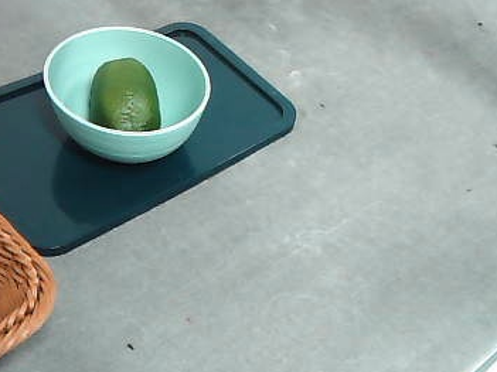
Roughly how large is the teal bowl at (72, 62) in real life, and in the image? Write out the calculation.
Actual size ≈ 11.9 cm
Opposite edges: (48, 94), (208, 94)
Size in pixels = 208 − 48 = 160 px
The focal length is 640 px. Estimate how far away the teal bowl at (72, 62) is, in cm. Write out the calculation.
Distance from the camera = focal length × actual size / size in pixels = 640 × 11.9 / 160 = 47.6 cm
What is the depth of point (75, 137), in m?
0.47
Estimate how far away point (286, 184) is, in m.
0.52
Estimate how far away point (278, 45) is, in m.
0.63
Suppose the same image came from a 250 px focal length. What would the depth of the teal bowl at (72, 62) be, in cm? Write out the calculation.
Distance from the camera = focal length × actual size / size in pixels = 250 × 11.9 / 160 = 18.6 cm
